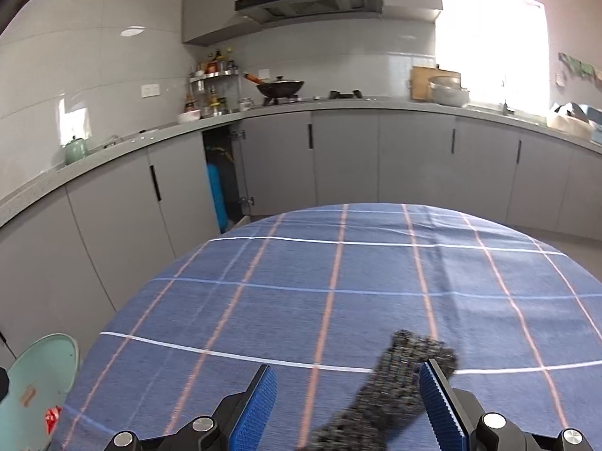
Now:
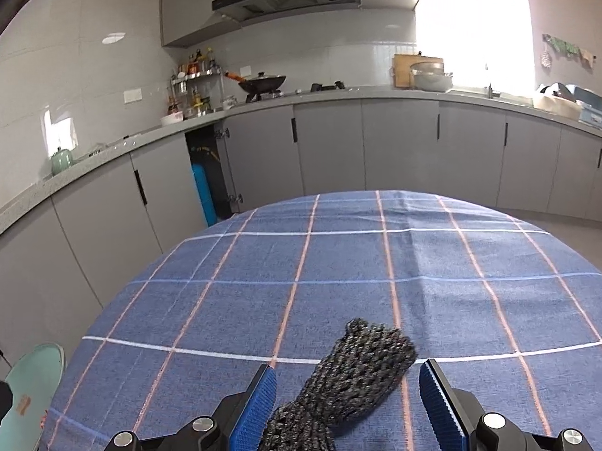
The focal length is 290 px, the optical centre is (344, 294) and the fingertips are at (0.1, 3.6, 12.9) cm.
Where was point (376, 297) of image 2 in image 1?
[412, 309]
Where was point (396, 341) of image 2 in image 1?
[441, 353]
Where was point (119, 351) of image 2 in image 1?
[145, 350]
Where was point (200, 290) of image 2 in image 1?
[232, 293]
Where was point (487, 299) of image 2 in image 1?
[514, 316]
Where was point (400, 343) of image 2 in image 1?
[444, 355]
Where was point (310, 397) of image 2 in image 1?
[366, 404]
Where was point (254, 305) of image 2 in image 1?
[291, 311]
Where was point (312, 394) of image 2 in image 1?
[369, 401]
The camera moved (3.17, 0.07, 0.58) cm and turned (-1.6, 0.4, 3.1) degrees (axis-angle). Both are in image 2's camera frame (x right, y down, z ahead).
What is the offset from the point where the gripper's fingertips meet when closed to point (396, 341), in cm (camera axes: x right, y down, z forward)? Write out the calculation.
In image 1: (441, 353)
Lens distortion: too large to triangulate
Depth by eye ~ 17.2 cm
Right of the camera = (x - centre x) * depth / focal length = (396 - 344) * 17.2 / 290 = 3.1 cm
Down from the camera = (y - centre y) * depth / focal length = (341 - 294) * 17.2 / 290 = 2.8 cm
From the fingertips = (right, down, depth) - fingertips = (3.1, 2.8, 17.2) - (0.1, 3.6, 12.9) = (3.0, -0.8, 4.3) cm
Is that point where the fingertips would close? no
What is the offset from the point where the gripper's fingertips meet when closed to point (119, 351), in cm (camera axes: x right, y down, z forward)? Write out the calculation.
In image 1: (145, 350)
Lens distortion: too large to triangulate
Depth by eye ~ 19.9 cm
Right of the camera ~ -20.3 cm
Down from the camera ~ 5.2 cm
From the fingertips = (right, down, depth) - fingertips = (-20.3, 5.2, 19.9) - (0.1, 3.6, 12.9) = (-20.4, 1.6, 7.0) cm
Is that point where the fingertips would close? no
